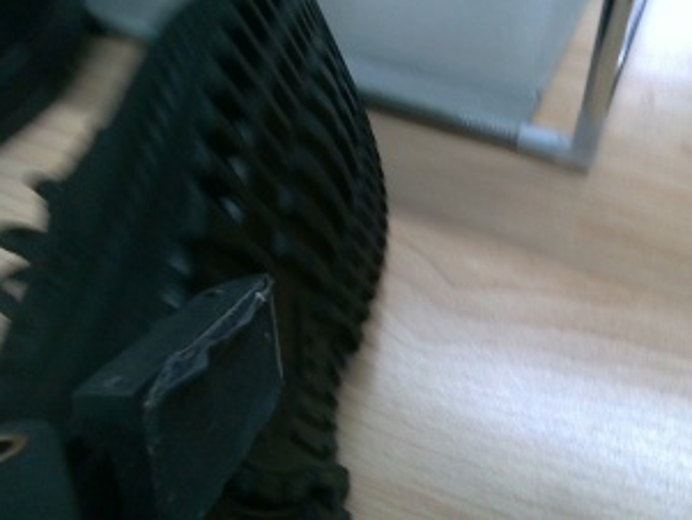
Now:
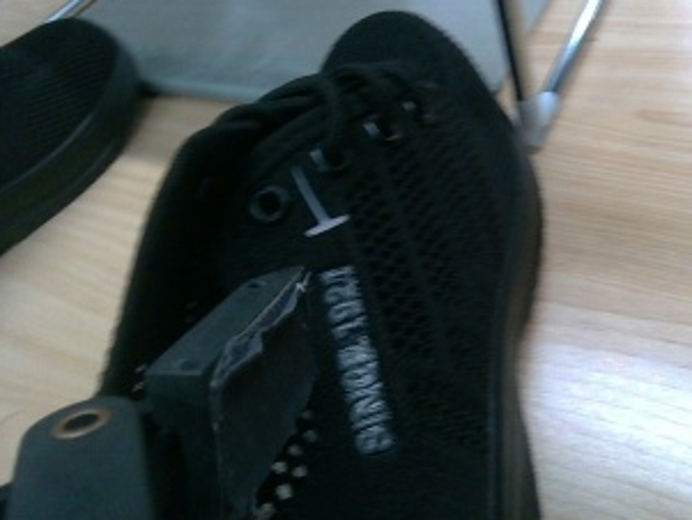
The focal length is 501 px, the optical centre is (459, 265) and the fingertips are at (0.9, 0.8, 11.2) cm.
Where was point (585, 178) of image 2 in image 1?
[635, 207]
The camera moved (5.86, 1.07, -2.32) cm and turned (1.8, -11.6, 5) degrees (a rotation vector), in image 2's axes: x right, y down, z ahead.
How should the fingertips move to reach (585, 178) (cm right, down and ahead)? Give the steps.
Match in image 1: (635, 207)
Lens distortion: small
With the camera's turn undone = (635, 207) rotated by (-1.8, 11.6, -5) degrees = (753, 197)
Disparity in x = 753 - 585 = 168 px
Pixels from centre = 753 - 459 = 294 px
Depth = (focal length · move right - pixels from centre · move ahead) / disparity = (501 · 5.86 - 294 · (-2.32)) / 168 = (2935.86 - (-682.08)) / 168 = 3617.94 / 168 = 21.5 cm
Right of the camera = (x - centre x) · depth / focal length = (585 - 459) · 21.5 / 501 = 5.4 cm
Down from the camera = (y - centre y) · depth / focal length = (178 - 265) · 21.5 / 501 = -3.7 cm
Offset = (right, down, depth) - fingertips = (5.4, -3.7, 21.5) - (0.9, 0.8, 11.2) = (4.5, -4.5, 10.3) cm
Would the fingertips close on that exact spot? no
